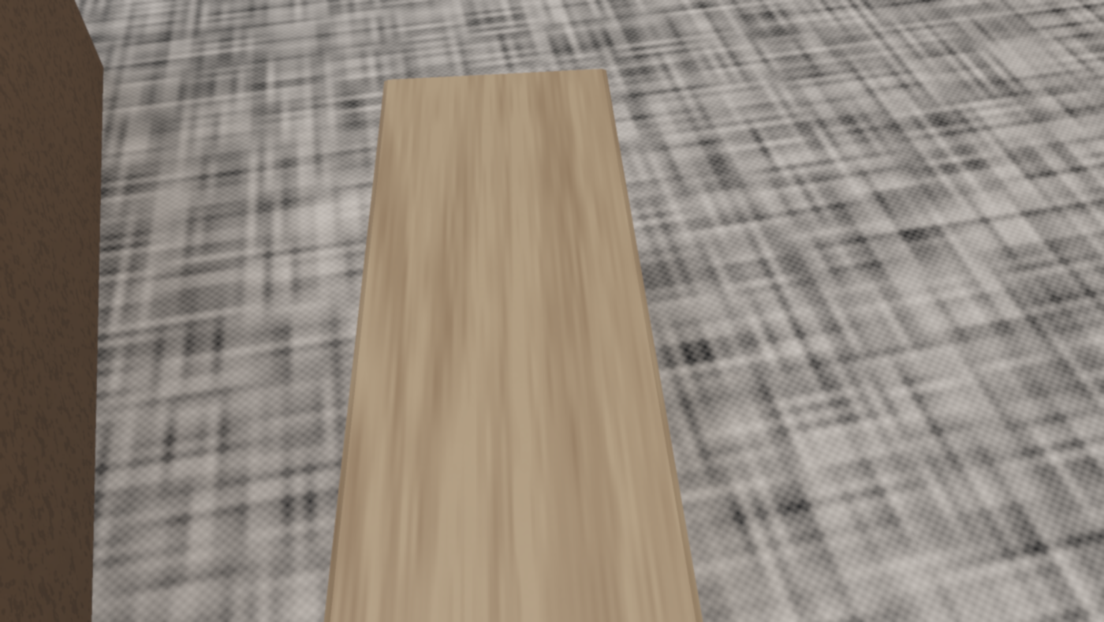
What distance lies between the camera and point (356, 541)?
0.489ft

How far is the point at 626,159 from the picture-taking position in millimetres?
339

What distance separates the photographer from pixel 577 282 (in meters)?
0.187

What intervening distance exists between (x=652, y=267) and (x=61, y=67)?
0.213 m

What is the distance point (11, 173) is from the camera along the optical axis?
245 millimetres

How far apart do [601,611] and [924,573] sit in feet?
0.401

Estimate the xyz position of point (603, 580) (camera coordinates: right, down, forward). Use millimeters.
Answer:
(8, 41, 144)

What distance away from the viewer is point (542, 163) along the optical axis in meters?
0.213

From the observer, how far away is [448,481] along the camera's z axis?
15.6cm

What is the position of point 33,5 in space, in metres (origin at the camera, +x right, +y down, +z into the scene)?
(-0.169, -0.099, 0.305)

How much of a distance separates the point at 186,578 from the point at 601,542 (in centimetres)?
13.2

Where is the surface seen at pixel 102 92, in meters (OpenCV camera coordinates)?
(-0.180, -0.087, 0.374)

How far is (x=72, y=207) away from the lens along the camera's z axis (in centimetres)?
29.3

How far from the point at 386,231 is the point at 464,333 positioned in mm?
35

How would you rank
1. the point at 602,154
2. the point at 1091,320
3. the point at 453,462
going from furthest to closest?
the point at 1091,320, the point at 602,154, the point at 453,462

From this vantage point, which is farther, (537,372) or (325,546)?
(325,546)

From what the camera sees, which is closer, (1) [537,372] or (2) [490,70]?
(1) [537,372]

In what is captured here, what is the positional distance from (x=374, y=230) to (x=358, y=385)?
42 millimetres

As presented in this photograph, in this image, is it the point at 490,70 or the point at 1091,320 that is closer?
the point at 1091,320

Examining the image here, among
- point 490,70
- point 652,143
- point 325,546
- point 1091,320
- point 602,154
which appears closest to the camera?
point 602,154

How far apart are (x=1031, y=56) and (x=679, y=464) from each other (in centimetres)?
25.1

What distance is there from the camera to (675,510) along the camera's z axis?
5.97 inches

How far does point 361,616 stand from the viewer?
0.141m
